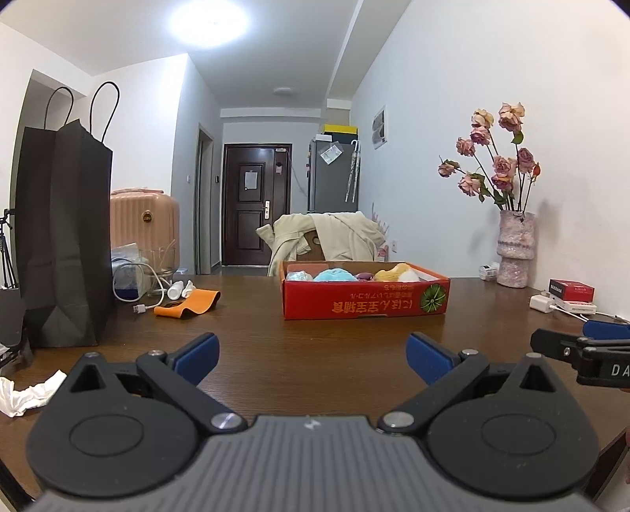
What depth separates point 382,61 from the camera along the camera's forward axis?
217.2 cm

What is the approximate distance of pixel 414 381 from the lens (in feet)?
1.02

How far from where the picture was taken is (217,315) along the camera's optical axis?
51.6 cm

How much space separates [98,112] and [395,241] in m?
3.44

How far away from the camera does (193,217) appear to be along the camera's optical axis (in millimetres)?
3620

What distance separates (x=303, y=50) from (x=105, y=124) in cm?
232.2

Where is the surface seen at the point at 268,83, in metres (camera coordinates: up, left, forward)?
(2.410, 0.600, 3.394)

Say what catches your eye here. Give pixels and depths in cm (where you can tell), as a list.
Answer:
- charger cable [138, 294]
- shallow red cardboard box [364, 305]: 51.9 cm
- orange strap [189, 303]: 54.1 cm
- black paper bag [63, 236]: 29.6 cm

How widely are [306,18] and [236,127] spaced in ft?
9.56

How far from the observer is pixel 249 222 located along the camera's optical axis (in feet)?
16.02

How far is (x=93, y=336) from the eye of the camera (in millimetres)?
328

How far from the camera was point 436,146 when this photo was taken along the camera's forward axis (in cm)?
144.0

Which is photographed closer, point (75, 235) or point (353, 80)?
point (75, 235)

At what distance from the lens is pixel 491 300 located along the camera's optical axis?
64.0cm

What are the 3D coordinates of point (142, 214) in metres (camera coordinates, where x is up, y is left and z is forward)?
(0.118, 0.417, 0.627)

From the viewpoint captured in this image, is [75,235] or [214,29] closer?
[75,235]

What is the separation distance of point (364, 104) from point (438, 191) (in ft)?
6.39

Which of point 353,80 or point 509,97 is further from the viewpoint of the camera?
point 353,80
